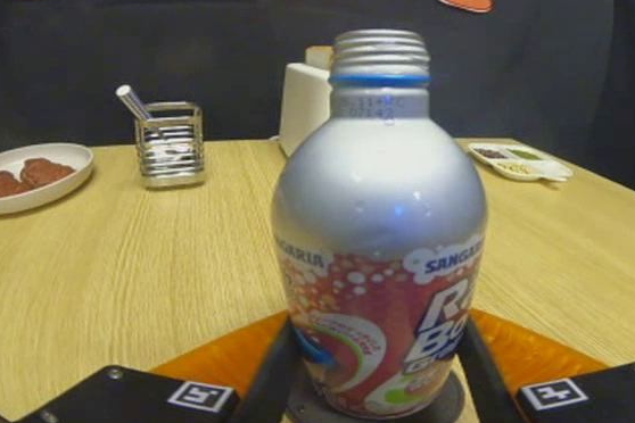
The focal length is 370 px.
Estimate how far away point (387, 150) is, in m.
0.090
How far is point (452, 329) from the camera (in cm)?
10.7
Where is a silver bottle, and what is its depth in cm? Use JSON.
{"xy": [381, 193], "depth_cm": 8.6}
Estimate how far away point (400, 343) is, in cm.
9.9
